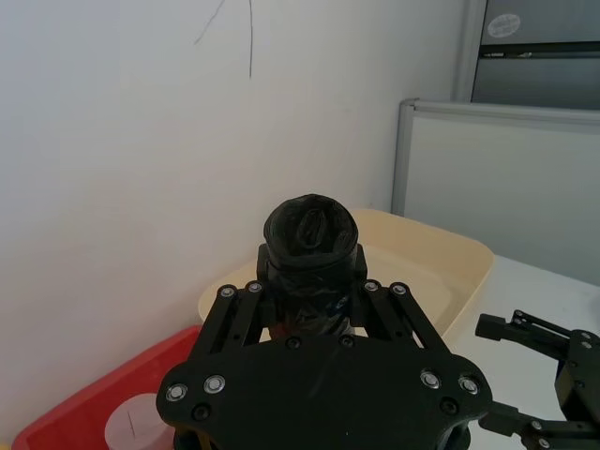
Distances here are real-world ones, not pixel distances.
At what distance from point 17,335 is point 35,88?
0.222 meters

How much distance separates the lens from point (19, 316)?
0.336m

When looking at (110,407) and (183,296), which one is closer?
(110,407)

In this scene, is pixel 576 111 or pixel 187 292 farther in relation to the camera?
pixel 576 111

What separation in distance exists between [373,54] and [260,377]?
0.637m

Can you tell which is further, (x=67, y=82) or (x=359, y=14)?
(x=359, y=14)

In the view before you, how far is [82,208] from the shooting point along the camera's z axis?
1.173ft

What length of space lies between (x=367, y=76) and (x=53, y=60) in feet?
1.572

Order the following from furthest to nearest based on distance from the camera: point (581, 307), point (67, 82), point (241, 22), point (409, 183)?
1. point (409, 183)
2. point (581, 307)
3. point (241, 22)
4. point (67, 82)

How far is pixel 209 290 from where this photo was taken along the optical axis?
0.502 m

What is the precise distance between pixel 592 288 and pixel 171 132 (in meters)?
0.690

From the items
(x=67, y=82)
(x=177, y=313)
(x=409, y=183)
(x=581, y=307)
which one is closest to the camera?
(x=67, y=82)

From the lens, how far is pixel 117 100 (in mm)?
347

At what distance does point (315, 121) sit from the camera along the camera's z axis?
56.9 centimetres

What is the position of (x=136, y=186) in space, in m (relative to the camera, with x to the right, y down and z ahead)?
(-0.175, -0.043, 0.396)

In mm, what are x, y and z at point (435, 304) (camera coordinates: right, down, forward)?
(208, 119, 561)

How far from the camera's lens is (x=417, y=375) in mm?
99

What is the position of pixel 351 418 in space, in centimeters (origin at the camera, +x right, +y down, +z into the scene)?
(1.2, 4.6, 8.7)

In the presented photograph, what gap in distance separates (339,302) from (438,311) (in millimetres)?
447

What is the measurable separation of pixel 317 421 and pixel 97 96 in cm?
35.0

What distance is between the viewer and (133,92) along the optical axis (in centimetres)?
35.4

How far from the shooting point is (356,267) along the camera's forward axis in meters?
0.158

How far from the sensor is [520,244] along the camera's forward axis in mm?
709
